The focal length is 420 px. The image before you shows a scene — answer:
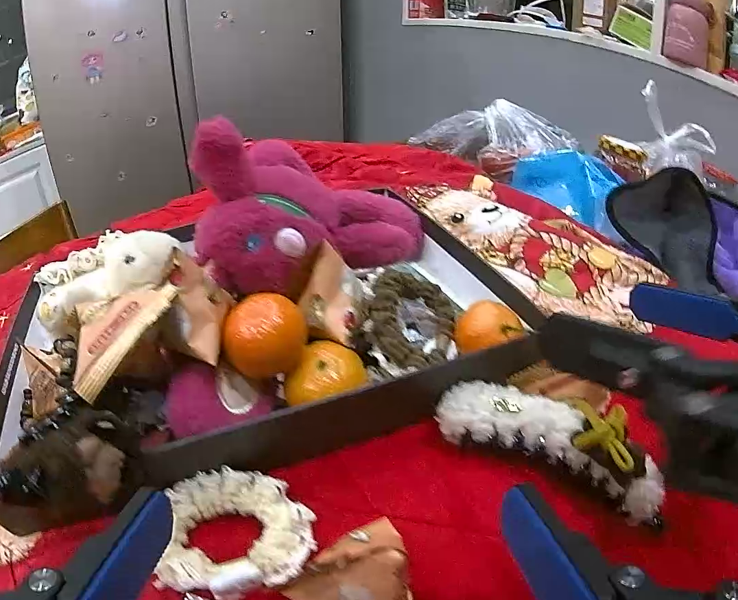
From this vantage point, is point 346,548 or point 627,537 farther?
point 627,537

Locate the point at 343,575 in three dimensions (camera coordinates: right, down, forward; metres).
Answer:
(-0.007, 0.087, 0.114)

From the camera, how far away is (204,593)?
125 millimetres

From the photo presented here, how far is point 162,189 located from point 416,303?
1.11 m

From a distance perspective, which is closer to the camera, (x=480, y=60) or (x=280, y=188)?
(x=280, y=188)

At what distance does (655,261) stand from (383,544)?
1.261 ft

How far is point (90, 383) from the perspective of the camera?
0.452 ft

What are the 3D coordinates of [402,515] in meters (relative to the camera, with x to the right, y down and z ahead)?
(0.016, 0.092, 0.165)

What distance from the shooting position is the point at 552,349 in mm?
122

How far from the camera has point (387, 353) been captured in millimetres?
204

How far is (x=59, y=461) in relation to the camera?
9.7 centimetres

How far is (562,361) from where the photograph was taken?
118mm

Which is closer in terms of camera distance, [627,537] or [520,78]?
[627,537]

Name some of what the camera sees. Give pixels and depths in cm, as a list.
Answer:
- brown triangular packet [368, 585]: 11.2 cm
- black box [322, 422]: 17.4 cm
- fridge [184, 48]: 92.5 cm
- magenta plush [281, 210]: 22.5 cm
- white fuzzy hair clip [546, 441]: 17.4 cm
- cream scrunchie [237, 537]: 15.1 cm

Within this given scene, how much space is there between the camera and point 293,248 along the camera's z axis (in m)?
0.22

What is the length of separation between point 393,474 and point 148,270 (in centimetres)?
17.0

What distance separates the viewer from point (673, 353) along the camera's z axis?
8.4 centimetres

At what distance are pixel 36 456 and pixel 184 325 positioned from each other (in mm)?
85
